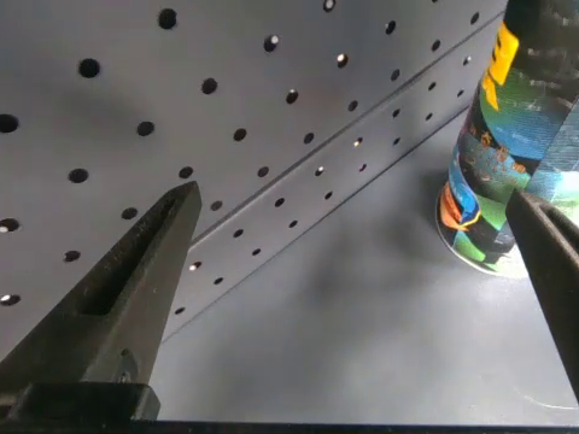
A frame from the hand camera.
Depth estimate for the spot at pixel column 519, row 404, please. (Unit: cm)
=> 15.8 cm
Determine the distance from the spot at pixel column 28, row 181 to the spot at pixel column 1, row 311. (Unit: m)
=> 0.056 m
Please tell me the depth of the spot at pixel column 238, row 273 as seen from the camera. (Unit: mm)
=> 212 mm
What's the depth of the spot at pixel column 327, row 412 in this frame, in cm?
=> 17.7 cm
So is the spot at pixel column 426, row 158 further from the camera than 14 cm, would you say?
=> yep
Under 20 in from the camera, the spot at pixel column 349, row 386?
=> yep
